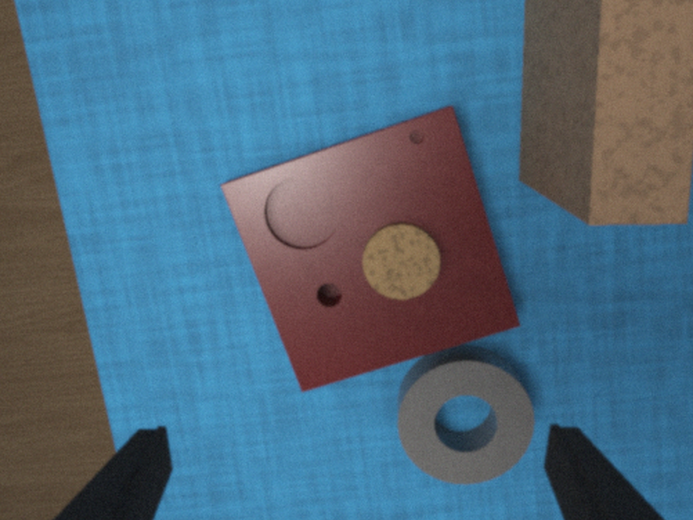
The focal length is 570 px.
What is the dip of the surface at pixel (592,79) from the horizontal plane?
88°
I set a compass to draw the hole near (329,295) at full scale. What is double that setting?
1.2 centimeters
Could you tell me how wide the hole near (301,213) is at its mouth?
3.6 centimeters
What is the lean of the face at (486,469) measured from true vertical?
90°
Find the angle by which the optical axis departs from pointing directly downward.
17°
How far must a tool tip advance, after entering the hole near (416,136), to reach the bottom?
0.6 centimeters
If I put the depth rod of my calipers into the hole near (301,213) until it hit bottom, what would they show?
0.5 centimeters
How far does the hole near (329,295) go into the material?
1.4 centimeters
